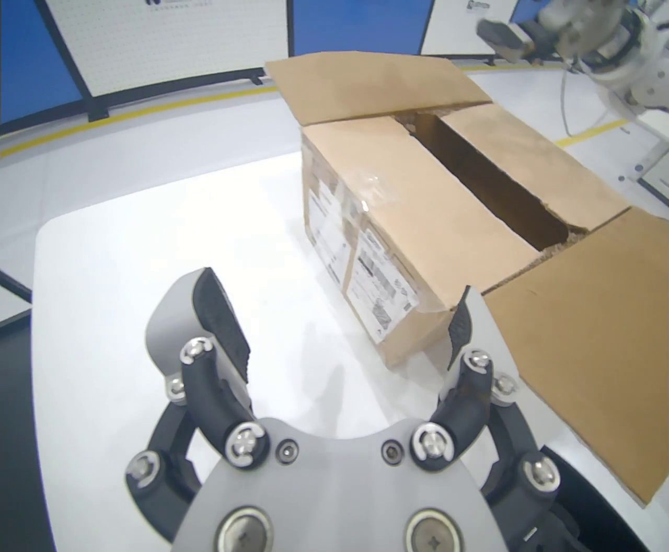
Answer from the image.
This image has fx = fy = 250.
[request] For this image, determine the depth of the spot at 306,447. (in meters) Number only.
[reply] 0.058
[request] Given the spot at 502,468 and the spot at 578,206, return the one closer to the camera.
[reply] spot at 502,468
[request] what is distance between the spot at 231,325 and the spot at 253,192
(in meters) Number only.
[reply] 0.378
